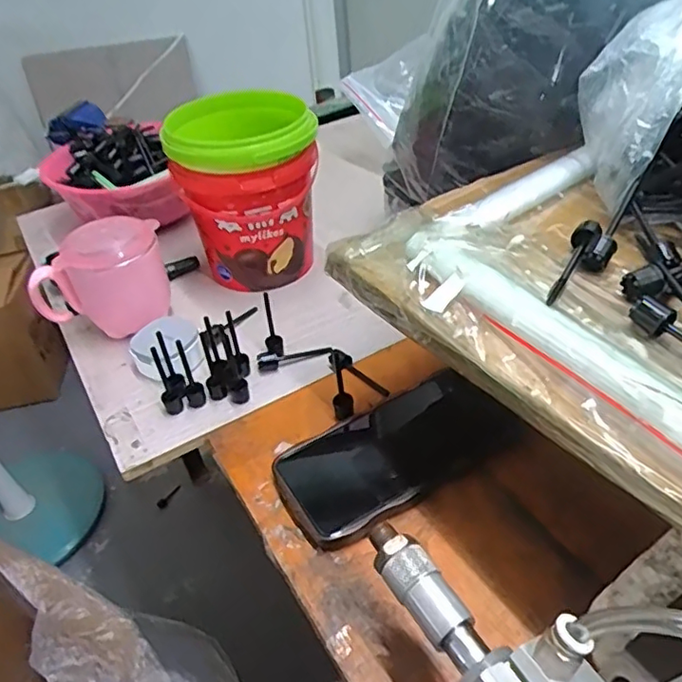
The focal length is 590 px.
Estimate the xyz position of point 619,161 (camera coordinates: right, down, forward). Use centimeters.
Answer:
(16.4, -10.6, 34.8)

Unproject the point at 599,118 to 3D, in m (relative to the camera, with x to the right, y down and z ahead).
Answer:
(0.160, -0.138, 0.366)

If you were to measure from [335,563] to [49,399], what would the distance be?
1389 mm

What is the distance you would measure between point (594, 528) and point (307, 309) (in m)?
0.315

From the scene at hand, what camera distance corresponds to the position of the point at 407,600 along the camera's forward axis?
0.267 m

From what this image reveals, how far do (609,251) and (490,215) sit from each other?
0.073 m

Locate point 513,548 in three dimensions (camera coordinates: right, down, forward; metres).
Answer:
(0.102, 0.123, 0.351)

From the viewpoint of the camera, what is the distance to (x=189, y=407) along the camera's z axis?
469 mm

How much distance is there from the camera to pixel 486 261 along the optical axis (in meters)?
0.322

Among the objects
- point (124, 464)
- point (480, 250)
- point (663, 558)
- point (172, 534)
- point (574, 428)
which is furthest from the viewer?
point (172, 534)

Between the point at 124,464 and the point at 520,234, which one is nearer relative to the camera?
the point at 520,234

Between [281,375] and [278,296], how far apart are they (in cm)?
11.9

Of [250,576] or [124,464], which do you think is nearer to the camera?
[124,464]

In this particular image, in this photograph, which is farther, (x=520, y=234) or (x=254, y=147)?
(x=254, y=147)

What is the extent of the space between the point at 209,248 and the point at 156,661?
41.6cm

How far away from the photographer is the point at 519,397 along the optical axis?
274 mm

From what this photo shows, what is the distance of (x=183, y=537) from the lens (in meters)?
1.204

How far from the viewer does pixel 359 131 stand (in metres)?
0.871

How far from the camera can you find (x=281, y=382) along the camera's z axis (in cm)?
48.8

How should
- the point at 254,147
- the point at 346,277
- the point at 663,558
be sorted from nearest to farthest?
the point at 663,558
the point at 346,277
the point at 254,147

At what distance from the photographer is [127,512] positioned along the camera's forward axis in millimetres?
1248

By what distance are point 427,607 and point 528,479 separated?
0.481ft

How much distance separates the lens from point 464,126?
451 mm
